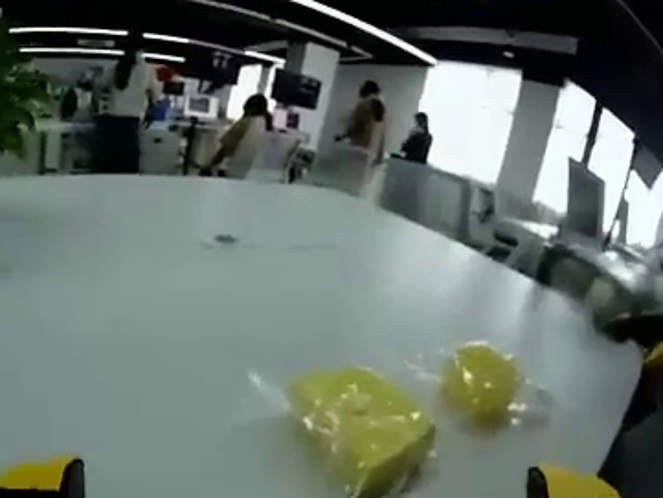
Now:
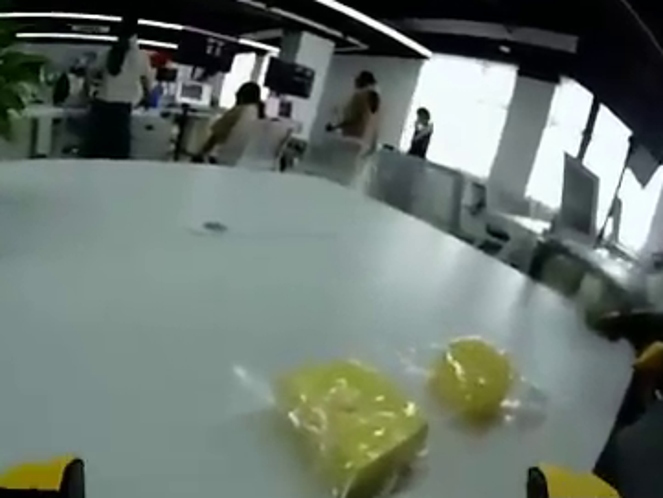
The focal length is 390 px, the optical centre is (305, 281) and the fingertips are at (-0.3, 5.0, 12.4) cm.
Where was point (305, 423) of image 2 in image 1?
[318, 426]
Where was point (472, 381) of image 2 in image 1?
[479, 385]
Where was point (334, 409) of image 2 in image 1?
[346, 413]
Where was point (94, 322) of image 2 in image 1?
[111, 334]
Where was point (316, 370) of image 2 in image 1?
[327, 376]
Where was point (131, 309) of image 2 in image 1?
[146, 321]
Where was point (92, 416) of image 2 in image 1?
[101, 420]
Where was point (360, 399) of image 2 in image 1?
[371, 404]
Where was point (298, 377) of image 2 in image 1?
[309, 383]
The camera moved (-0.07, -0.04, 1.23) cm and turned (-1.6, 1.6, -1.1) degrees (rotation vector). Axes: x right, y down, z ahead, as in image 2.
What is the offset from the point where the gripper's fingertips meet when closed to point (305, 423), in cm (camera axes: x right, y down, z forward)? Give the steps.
Same point in image 1: (318, 426)
Lens distortion: small
Corrected for the turn = (318, 426) rotated by (1.6, -1.6, 1.1) degrees = (304, 414)
Shift in y = 414 - 423 = -9 px, too small to triangulate
Depth by eye: about 23.4 cm
Right of the camera: about 0.0 cm
Down from the camera: about 9.0 cm
From the fingertips = (right, down, depth) - fingertips = (0.0, 9.0, 23.4) - (-0.3, 5.0, 12.4) = (0.3, 4.0, 11.0) cm
Would the fingertips close on that exact spot? no
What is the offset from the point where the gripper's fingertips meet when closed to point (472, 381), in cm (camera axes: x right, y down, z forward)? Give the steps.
Same point in image 1: (479, 385)
Lens distortion: too large to triangulate
Depth by eye: about 31.5 cm
Right of the camera: about 14.8 cm
Down from the camera: about 8.9 cm
From the fingertips = (right, down, depth) - fingertips = (14.8, 8.9, 31.5) - (-0.3, 5.0, 12.4) = (15.1, 3.9, 19.1) cm
Would the fingertips close on that exact spot? no
